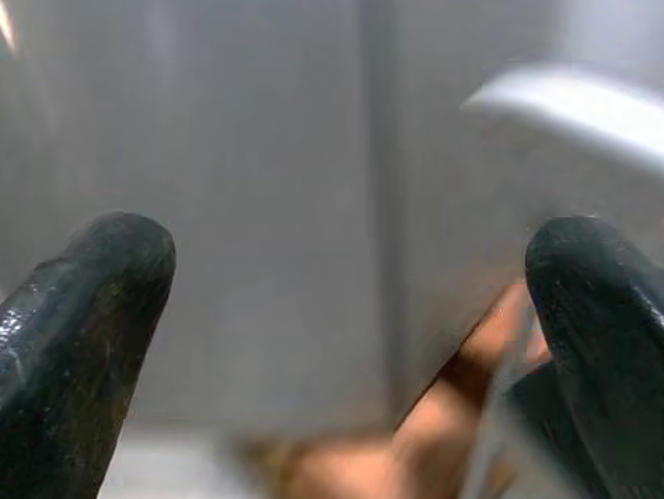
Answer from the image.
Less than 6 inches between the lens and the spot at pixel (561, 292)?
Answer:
yes
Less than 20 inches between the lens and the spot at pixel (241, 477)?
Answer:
no
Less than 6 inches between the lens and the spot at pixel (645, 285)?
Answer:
yes
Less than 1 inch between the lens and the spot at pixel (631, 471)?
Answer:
no
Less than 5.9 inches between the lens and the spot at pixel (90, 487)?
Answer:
yes
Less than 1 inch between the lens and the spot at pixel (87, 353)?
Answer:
no
